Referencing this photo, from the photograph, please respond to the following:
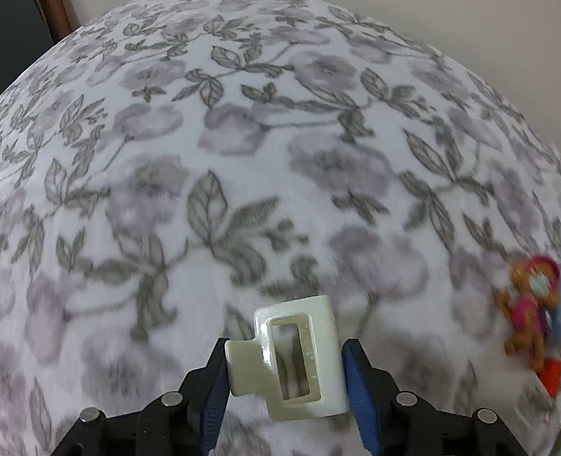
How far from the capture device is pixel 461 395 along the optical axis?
128 mm

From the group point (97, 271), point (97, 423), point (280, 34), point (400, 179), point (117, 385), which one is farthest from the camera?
point (280, 34)

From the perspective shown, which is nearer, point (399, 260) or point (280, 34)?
point (399, 260)

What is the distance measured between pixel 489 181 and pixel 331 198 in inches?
5.97

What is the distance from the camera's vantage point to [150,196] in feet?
0.58

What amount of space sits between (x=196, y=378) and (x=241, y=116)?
0.613 feet

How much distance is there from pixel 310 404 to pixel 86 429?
0.273 ft

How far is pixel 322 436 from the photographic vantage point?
120 millimetres

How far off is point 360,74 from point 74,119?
284mm

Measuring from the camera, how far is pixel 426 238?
0.17 meters

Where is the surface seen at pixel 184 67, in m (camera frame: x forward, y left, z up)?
(0.241, 0.095, 0.165)

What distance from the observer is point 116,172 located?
184mm

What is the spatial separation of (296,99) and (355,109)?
0.05 m

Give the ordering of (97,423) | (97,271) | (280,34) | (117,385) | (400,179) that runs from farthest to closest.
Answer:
1. (280,34)
2. (400,179)
3. (97,271)
4. (117,385)
5. (97,423)

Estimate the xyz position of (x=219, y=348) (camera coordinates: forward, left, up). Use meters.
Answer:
(0.101, 0.024, -0.046)

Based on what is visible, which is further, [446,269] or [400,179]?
[400,179]

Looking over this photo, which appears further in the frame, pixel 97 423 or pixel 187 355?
pixel 187 355

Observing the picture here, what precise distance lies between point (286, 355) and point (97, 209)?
0.527 feet

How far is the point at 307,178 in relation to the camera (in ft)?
0.61

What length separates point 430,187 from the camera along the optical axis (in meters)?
0.19

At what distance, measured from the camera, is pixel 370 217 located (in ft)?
0.57

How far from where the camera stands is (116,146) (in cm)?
19.6

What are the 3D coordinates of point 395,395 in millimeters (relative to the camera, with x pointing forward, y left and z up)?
(68, -35, -49)
